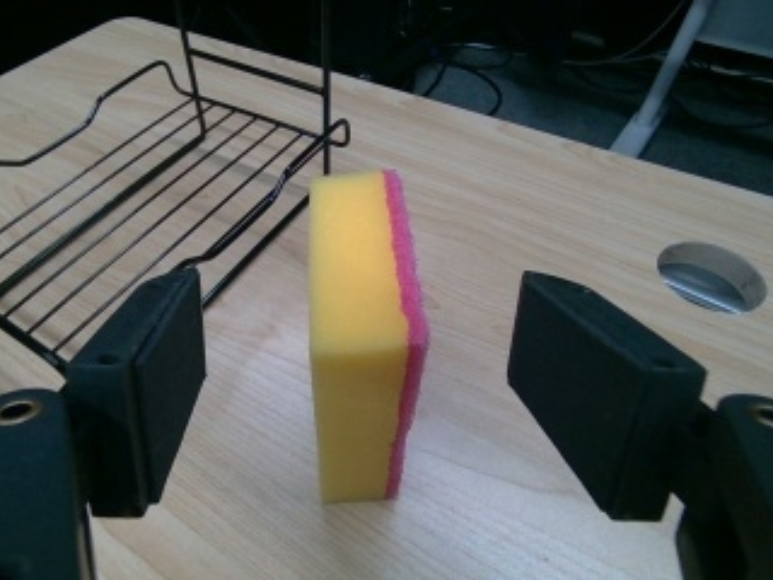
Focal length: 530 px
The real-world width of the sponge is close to 1.1 inches.
